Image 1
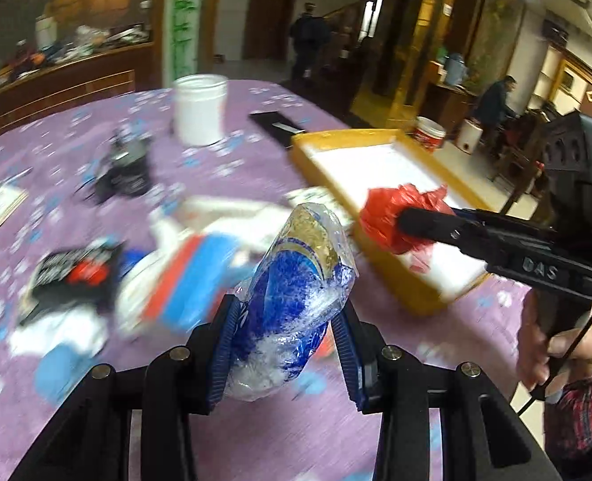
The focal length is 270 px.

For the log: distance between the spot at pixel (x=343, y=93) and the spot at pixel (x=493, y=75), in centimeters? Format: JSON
{"value_cm": 243.1}

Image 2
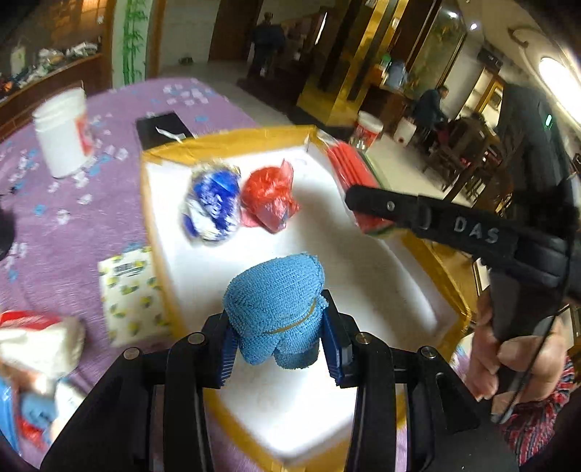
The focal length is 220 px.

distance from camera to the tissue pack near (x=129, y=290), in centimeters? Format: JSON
{"value_cm": 13.0}

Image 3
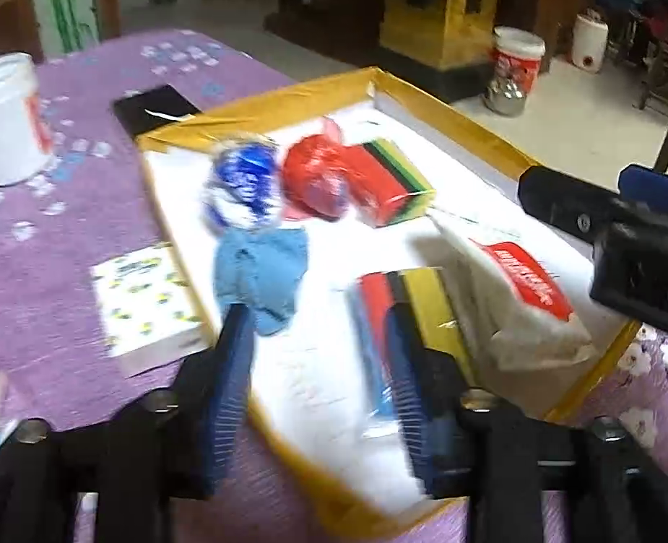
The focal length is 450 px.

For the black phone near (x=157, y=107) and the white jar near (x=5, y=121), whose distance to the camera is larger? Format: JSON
{"value": "black phone"}

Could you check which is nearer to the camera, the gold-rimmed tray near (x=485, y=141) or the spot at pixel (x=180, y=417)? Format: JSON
{"value": "spot at pixel (x=180, y=417)"}

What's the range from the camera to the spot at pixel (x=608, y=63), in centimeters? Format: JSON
{"value_cm": 290.4}

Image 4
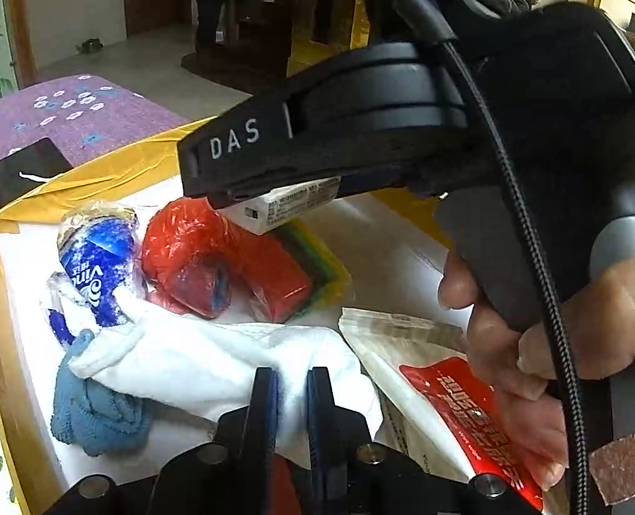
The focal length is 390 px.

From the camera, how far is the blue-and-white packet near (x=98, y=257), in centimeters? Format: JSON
{"value_cm": 17.1}

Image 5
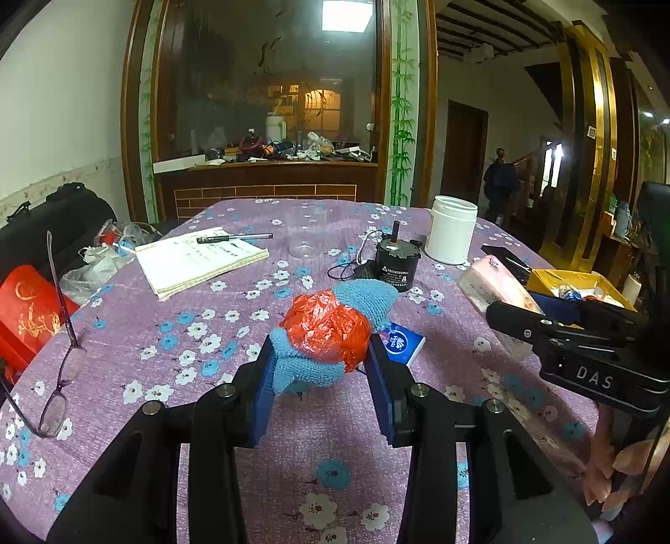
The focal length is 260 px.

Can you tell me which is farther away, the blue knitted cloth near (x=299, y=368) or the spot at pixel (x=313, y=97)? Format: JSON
{"value": "spot at pixel (x=313, y=97)"}

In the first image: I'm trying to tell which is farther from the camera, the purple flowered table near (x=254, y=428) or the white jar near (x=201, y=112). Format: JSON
{"value": "white jar"}

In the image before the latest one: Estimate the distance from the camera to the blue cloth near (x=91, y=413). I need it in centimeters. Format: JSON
{"value_cm": 11.2}

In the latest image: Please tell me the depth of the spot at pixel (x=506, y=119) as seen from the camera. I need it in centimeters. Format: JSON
{"value_cm": 342.7}

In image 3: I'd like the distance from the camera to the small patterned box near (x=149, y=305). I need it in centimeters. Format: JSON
{"value_cm": 22.1}

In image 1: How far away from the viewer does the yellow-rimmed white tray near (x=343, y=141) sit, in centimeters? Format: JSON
{"value_cm": 44.1}

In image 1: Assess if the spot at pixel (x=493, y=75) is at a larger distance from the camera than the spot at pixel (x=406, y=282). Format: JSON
{"value": true}

